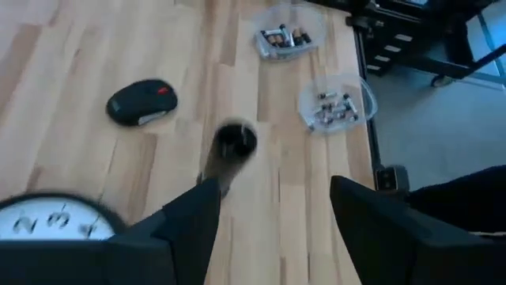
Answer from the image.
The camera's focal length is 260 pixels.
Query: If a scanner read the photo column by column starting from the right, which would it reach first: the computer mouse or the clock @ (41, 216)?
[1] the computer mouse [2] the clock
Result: 1
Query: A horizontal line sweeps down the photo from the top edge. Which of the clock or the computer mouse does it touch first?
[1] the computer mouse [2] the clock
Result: 1
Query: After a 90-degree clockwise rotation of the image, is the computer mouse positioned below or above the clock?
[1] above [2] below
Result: 2
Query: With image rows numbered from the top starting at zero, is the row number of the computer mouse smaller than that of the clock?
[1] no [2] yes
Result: 2
